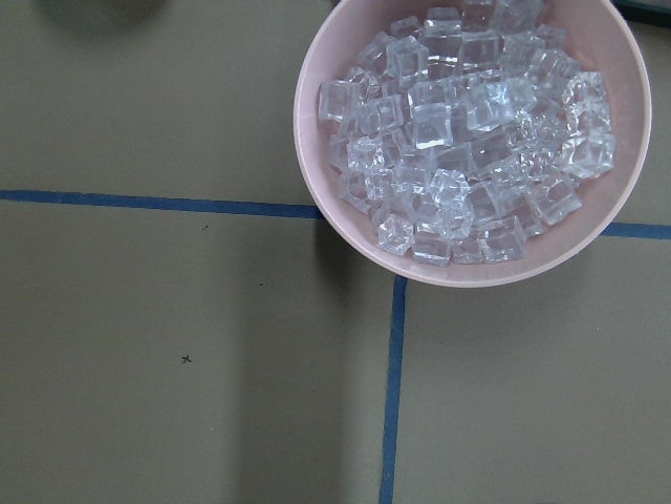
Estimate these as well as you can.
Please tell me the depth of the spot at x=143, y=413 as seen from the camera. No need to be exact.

roughly 39 centimeters

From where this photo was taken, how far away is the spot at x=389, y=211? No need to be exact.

roughly 32 centimeters

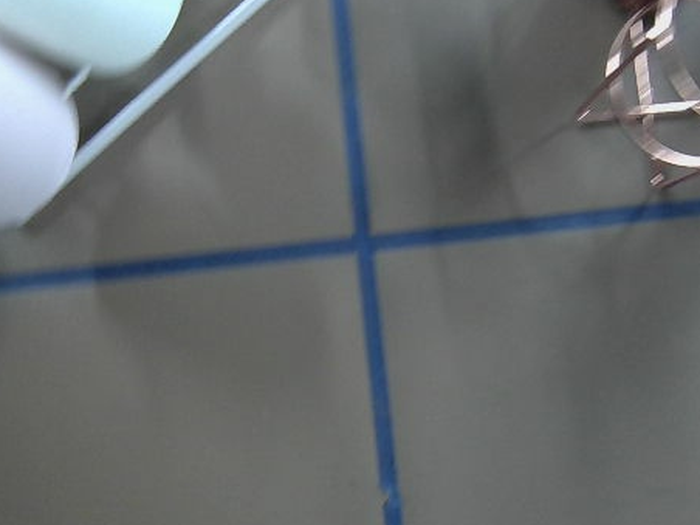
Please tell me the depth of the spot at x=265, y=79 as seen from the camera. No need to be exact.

roughly 41 centimeters

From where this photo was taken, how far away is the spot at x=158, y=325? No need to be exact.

roughly 40 centimeters

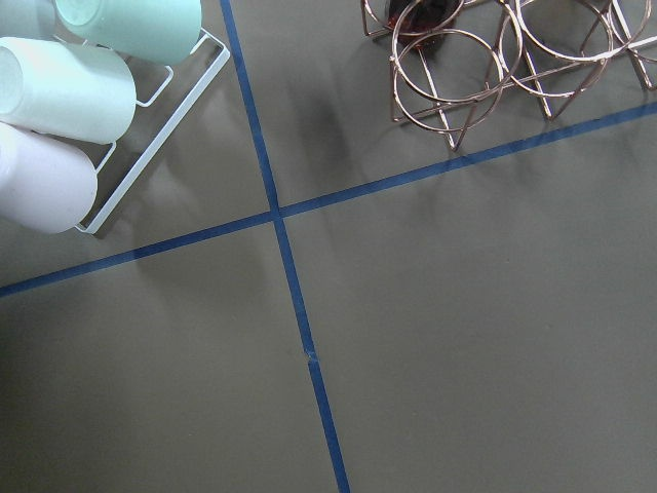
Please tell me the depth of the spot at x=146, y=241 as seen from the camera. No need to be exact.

roughly 47 centimeters

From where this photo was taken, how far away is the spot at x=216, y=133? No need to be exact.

roughly 47 centimeters

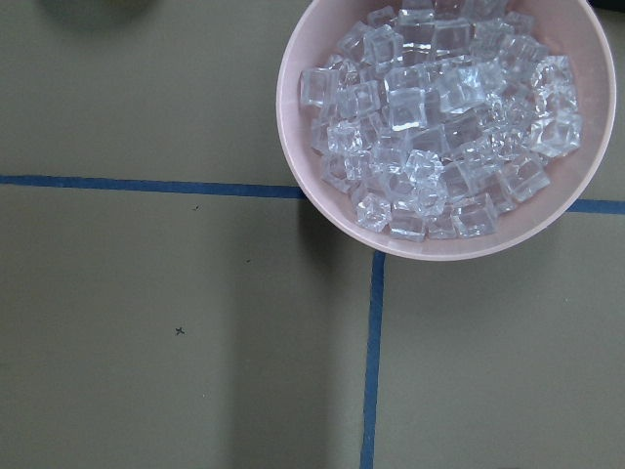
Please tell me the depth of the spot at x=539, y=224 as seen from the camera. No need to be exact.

roughly 27 centimeters

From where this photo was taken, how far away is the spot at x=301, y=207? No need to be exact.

roughly 38 centimeters

